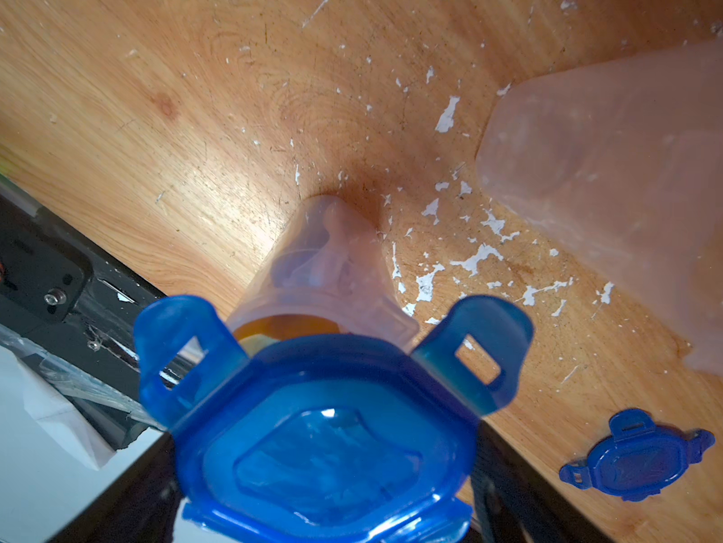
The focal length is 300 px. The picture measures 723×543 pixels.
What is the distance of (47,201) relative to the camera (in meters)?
0.20

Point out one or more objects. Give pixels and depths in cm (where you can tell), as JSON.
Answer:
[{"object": "cup wall", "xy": [318, 282]}, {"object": "blue four-tab lid", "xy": [323, 452]}, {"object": "loose blue lid", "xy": [638, 454], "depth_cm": 31.6}]

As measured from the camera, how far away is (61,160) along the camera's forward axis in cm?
18.5

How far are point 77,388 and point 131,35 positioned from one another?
293 mm

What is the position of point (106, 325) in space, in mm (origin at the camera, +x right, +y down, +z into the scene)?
(-220, 43, 241)

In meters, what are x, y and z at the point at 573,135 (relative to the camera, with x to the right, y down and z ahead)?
(0.128, -0.078, 0.200)

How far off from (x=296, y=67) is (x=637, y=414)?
38.7cm

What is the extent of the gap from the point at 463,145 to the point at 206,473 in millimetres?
202

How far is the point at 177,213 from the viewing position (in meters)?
0.20

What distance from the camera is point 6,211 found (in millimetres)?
192

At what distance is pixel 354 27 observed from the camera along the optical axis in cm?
16.7

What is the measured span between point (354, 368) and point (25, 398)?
0.38 m

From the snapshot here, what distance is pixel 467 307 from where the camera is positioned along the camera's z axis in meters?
0.07

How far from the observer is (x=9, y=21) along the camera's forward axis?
0.15 metres

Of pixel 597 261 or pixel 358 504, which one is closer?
pixel 358 504

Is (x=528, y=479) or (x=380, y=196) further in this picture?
(x=380, y=196)

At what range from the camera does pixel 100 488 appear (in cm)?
33.5

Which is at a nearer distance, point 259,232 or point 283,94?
point 283,94
